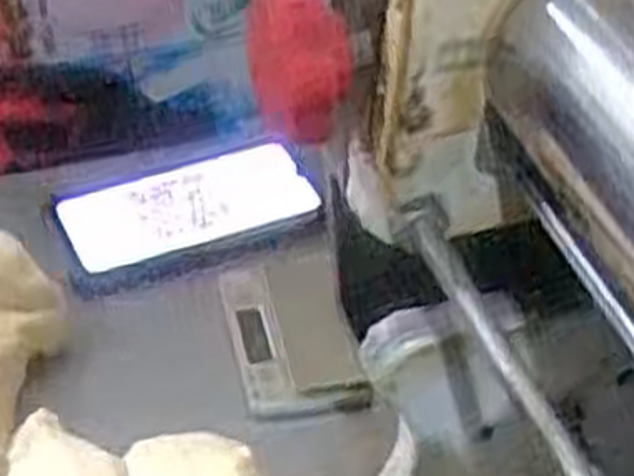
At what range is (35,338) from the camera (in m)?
0.639

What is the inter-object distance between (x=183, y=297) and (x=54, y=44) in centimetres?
44.5

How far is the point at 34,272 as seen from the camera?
65.7 centimetres

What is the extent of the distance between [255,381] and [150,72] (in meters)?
0.509

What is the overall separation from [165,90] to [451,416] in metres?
0.689

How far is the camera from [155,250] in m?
0.735

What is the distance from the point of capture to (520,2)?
346mm

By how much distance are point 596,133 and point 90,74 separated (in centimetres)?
73.8

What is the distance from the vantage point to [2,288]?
64.3cm

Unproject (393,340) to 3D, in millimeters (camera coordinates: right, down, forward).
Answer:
(28, 37, 443)

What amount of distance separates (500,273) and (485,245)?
18 millimetres

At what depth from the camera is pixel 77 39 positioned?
108.8 centimetres

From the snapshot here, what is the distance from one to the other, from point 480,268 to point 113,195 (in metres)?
0.375

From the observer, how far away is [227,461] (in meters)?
0.573

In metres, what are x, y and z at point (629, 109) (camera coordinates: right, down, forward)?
(0.095, -0.038, 0.387)

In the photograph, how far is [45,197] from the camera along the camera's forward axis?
0.750m

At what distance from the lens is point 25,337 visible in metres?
0.633

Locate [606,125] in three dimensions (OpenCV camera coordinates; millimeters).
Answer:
(88, -34, 389)
